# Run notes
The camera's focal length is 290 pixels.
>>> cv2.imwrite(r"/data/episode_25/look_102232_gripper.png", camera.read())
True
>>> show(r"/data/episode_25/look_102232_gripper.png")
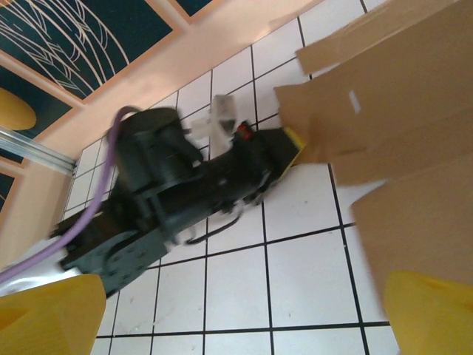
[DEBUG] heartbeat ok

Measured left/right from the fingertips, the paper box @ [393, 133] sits 17.8 cm to the right.
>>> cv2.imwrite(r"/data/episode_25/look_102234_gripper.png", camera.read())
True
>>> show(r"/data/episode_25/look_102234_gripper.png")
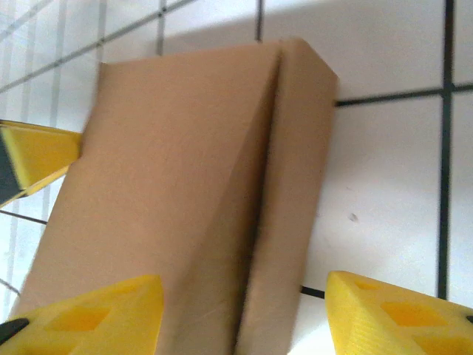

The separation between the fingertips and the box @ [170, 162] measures 6.8 cm.
